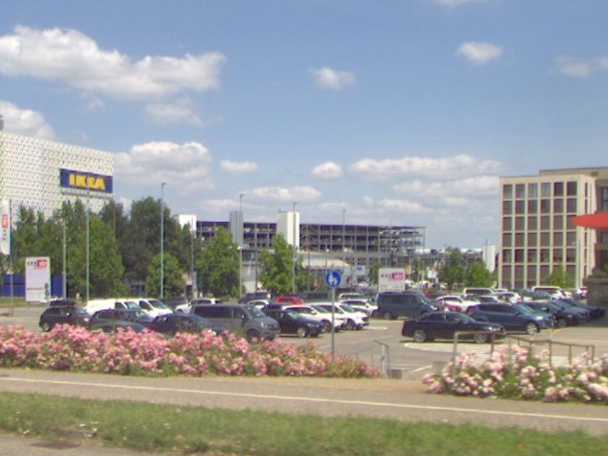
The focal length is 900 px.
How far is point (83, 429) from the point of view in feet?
30.9

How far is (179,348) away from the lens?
1651cm

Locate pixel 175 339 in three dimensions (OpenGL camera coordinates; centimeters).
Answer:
(-286, -235, -1949)

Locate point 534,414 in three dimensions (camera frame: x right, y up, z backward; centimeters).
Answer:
(270, -216, -1106)

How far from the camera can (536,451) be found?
320 inches

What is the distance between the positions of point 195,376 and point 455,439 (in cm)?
802

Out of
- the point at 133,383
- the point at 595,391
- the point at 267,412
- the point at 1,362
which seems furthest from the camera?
the point at 1,362

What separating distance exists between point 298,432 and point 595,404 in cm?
510

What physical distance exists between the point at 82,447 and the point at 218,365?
7758mm

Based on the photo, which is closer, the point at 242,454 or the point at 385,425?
the point at 242,454

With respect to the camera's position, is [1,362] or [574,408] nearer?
[574,408]

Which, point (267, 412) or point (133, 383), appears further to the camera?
point (133, 383)

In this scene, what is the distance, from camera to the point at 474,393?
12.8 metres

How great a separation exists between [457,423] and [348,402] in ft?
7.59

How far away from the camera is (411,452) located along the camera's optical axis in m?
8.10

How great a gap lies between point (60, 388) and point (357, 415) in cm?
486

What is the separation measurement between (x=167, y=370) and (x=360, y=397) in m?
4.52

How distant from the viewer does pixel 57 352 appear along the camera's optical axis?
631 inches

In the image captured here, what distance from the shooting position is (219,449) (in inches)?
339

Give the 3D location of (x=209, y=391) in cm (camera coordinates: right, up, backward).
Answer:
(-139, -229, -1289)

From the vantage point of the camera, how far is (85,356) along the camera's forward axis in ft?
53.1

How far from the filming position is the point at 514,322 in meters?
50.9

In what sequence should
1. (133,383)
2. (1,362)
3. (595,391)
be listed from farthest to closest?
(1,362) > (133,383) > (595,391)
